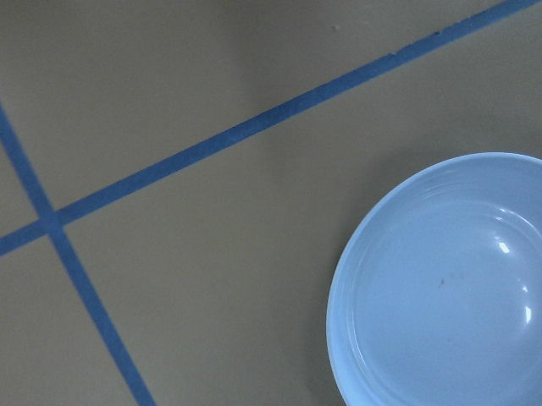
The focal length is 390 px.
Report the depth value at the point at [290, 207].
Roughly 250 mm
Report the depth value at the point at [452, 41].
Roughly 250 mm
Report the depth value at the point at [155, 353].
Roughly 250 mm
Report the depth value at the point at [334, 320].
Roughly 236 mm
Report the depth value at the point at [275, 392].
Roughly 260 mm
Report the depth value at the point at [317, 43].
Roughly 244 mm
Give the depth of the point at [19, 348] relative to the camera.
Roughly 242 mm
